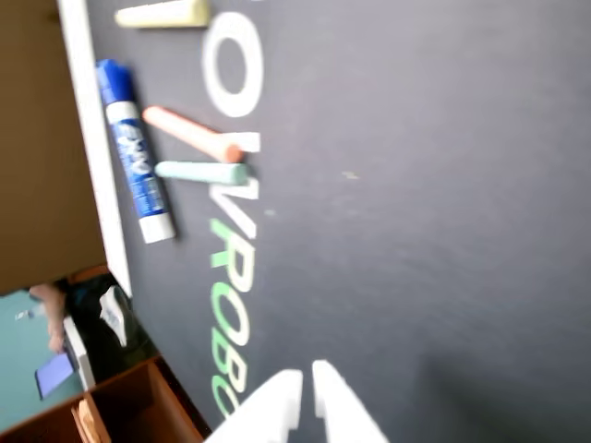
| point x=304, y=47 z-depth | 4 inches. |
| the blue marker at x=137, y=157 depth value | 8 inches. |
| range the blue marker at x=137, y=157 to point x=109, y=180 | 5 inches. |
